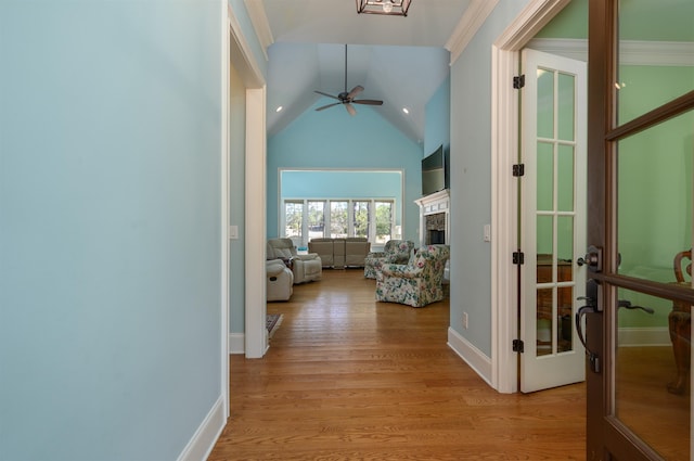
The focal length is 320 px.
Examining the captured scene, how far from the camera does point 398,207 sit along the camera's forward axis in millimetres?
11750

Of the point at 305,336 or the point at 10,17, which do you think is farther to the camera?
the point at 305,336

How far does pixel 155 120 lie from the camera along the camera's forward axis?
1062 millimetres

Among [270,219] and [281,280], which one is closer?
[281,280]

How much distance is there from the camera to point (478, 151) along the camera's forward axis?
2.29 m

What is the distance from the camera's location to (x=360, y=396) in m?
1.97

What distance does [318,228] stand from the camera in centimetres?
1162

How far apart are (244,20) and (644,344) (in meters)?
2.57

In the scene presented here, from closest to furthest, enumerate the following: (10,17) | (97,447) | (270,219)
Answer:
1. (10,17)
2. (97,447)
3. (270,219)

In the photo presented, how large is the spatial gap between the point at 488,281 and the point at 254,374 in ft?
5.78

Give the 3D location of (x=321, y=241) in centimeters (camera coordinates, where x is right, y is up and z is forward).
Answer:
(-68, -29, 844)

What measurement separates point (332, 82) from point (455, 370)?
7769 millimetres

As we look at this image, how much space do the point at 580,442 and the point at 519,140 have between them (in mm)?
1670

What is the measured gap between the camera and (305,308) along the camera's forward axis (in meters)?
4.23

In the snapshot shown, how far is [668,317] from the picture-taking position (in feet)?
2.85

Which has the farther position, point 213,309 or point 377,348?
point 377,348

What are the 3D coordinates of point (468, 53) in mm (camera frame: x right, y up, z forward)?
(940, 1362, 2445)

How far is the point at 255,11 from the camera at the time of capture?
7.27 feet

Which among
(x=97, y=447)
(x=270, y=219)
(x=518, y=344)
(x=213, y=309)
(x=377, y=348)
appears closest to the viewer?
(x=97, y=447)

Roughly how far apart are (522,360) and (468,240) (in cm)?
89

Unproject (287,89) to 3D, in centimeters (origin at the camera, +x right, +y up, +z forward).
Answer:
(-125, 297, 670)

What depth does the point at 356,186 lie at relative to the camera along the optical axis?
1170 cm

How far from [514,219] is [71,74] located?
215cm
